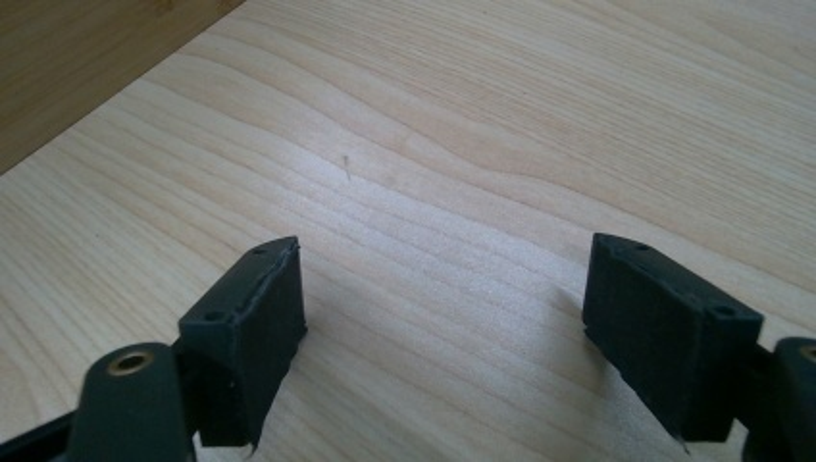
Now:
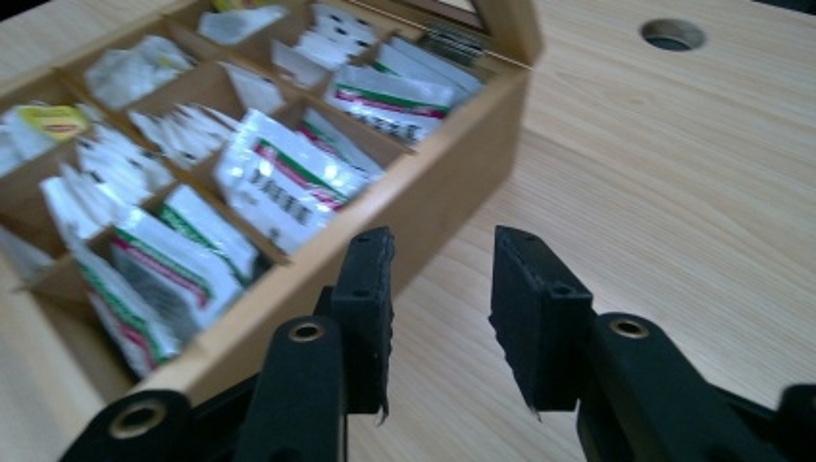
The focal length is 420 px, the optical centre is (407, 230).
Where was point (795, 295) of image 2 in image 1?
[657, 59]
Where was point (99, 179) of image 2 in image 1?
out of view
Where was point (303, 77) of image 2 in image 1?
out of view
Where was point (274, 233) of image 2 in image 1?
out of view
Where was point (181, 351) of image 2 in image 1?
out of view
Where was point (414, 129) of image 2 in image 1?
out of view
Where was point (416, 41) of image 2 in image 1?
out of view
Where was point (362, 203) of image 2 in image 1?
out of view
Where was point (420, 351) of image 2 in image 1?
[119, 171]
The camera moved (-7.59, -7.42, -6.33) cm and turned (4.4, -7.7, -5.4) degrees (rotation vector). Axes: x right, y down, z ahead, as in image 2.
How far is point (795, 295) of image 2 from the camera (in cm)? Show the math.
Same point in image 1: (657, 59)
Lens distortion: small
Without the rotation = (657, 59) rotated by (-4.4, 7.7, 5.4) degrees = (747, 109)
Parallax in y = 109 - 295 = -186 px
Pixels from centre = 109 - 230 = -121 px
Depth = (focal length · move down - pixels from centre · move ahead) / parallax = (420 · (-7.42) - (-121) · (-6.33)) / (-186) = (-3116.4 - 765.93) / (-186) = -3882.33 / (-186) = 20.9 cm
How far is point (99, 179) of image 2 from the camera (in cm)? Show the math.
Same point in image 1: out of view, so can't triangulate
Depth by eye ≈ 19.1 cm
